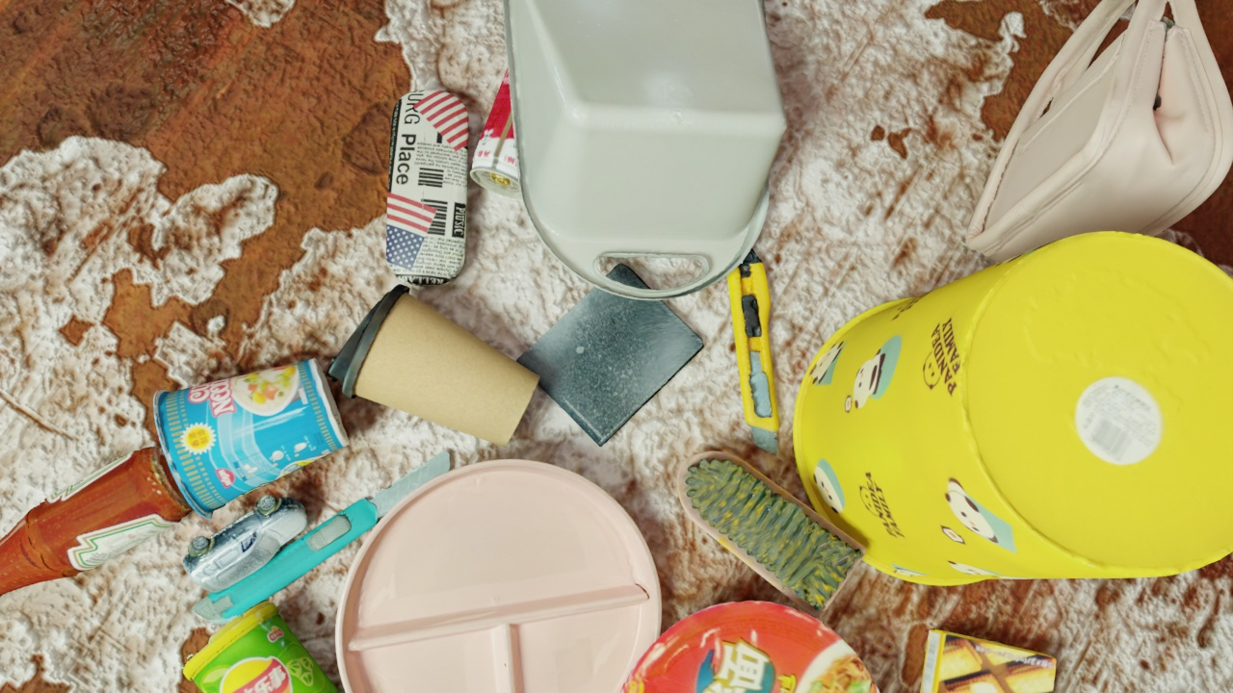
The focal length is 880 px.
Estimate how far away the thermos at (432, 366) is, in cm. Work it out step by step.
Edges: (357, 328), (513, 434)
True span across the view: about 14.1 cm
Span in the image = sqrt((513 - 357)^2 + (434 - 328)^2) = 189 px
Depth = focal length * true span / span in the image = 880 * 14.1 / 189 = 65.7 cm
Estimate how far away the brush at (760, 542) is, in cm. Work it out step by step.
Edges: (680, 468), (842, 585)
True span across the view: about 14.8 cm
Span in the image = sqrt((842 - 680)^2 + (585 - 468)^2) = 200 px
Depth = focal length * true span / span in the image = 880 * 14.8 / 200 = 65.1 cm
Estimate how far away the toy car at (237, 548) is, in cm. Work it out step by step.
Edges: (188, 576), (303, 505)
True span across the view: about 9.9 cm
Span in the image = sqrt((303 - 188)^2 + (576 - 505)^2) = 135 px
Depth = focal length * true span / span in the image = 880 * 9.9 / 135 = 64.5 cm
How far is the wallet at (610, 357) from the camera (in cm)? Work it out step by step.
Edges: (558, 405), (664, 302)
True span across the view: about 11.6 cm
Span in the image = sqrt((664 - 558)^2 + (405 - 302)^2) = 148 px
Depth = focal length * true span / span in the image = 880 * 11.6 / 148 = 69.0 cm
